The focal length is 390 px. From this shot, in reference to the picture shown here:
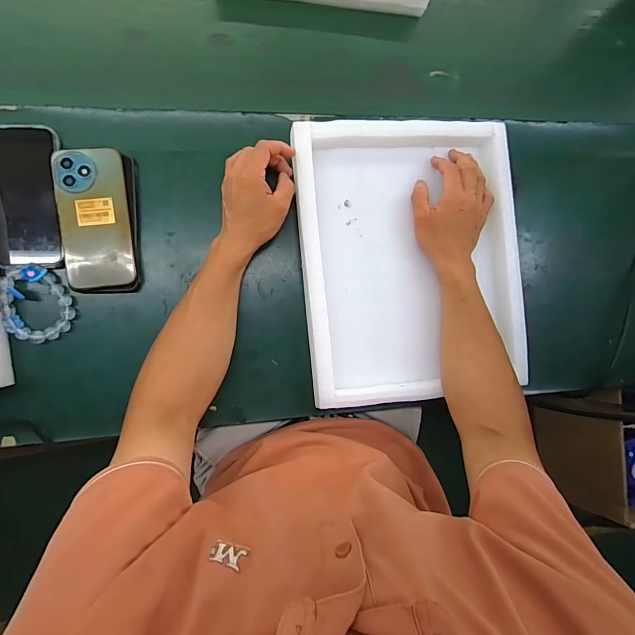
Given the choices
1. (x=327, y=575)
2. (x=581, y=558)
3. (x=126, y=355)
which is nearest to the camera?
(x=327, y=575)

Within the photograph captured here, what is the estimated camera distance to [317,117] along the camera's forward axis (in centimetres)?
51.5

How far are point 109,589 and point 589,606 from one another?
0.303 m

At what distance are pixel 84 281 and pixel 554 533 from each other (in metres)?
0.527

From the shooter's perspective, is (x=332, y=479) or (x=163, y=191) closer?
(x=332, y=479)

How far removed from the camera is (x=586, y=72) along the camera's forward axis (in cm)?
68.2

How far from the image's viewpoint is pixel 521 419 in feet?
1.423

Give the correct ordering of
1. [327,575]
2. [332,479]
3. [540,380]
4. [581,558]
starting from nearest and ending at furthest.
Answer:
[327,575], [581,558], [332,479], [540,380]

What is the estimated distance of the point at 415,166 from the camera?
0.522 metres

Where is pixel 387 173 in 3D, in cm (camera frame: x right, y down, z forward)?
(9.2, -19.1, 51.6)

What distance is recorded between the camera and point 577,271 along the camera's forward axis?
23.31 inches

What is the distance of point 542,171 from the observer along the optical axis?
0.591m

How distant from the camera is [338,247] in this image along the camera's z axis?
0.508m

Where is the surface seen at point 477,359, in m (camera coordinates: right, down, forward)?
(0.189, 0.050, 0.459)

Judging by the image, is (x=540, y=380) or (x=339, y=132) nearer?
(x=339, y=132)

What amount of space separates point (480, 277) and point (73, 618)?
0.555 m

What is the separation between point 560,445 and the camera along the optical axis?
1.021 meters

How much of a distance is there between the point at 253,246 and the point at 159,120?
207 mm

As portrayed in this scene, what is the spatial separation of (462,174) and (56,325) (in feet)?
1.741

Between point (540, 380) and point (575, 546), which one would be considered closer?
point (575, 546)

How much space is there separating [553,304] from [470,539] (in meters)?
0.419

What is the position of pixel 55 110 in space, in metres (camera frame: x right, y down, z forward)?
(-0.312, -0.245, 0.461)

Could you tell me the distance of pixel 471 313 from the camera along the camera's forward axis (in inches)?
18.62
